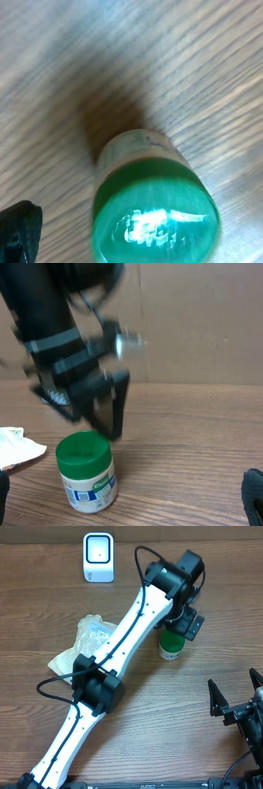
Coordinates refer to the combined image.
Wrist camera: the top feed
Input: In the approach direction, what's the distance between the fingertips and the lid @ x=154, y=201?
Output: Around 13 millimeters forward.
